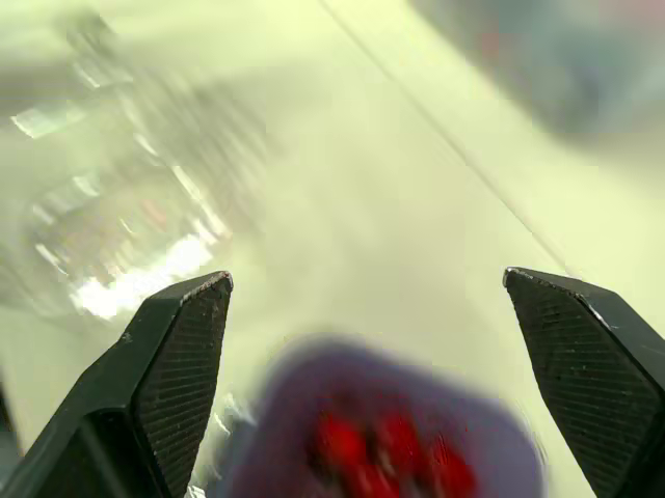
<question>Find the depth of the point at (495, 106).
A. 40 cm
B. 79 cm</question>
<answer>A. 40 cm</answer>
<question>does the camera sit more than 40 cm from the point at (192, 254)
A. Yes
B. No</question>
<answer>B. No</answer>
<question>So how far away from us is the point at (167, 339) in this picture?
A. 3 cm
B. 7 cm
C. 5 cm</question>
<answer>B. 7 cm</answer>
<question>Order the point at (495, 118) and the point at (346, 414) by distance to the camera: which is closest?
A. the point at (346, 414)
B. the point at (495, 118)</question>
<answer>A. the point at (346, 414)</answer>
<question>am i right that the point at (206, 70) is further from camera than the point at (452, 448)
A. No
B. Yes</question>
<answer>B. Yes</answer>
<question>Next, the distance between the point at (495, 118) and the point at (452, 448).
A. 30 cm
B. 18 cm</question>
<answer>A. 30 cm</answer>
